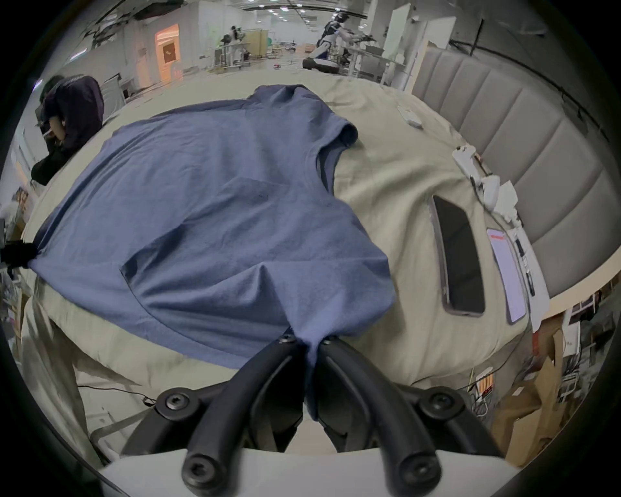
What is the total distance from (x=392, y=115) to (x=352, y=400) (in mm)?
567

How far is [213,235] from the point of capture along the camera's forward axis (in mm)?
145

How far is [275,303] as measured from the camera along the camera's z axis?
4.64 inches

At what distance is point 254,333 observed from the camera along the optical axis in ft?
0.381

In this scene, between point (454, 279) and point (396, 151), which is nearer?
point (454, 279)

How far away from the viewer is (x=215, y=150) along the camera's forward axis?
0.712 feet

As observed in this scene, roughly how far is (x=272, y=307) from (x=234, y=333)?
35 millimetres

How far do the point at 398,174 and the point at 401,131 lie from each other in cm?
19.5

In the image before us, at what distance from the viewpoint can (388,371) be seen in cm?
11.8

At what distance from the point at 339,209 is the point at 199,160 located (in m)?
0.203

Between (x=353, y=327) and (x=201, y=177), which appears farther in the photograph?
(x=201, y=177)

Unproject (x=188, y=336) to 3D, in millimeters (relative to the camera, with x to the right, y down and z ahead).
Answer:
(-91, 65, 107)

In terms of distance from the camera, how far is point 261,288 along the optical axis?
116 millimetres

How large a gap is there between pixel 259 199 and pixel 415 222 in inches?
6.88

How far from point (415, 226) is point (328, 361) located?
18.1 centimetres

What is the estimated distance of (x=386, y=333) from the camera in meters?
0.133

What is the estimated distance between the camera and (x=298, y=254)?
139mm

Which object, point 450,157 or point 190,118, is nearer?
point 190,118

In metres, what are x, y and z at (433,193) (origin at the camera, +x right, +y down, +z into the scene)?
(0.186, -0.083, 0.229)

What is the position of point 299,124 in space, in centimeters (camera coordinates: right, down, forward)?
(-2.0, -21.3, 26.9)

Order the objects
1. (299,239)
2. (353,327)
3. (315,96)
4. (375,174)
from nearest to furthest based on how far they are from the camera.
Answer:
(353,327) < (299,239) < (375,174) < (315,96)

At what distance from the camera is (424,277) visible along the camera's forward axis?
161 mm

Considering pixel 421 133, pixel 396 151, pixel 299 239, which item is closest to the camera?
pixel 299 239
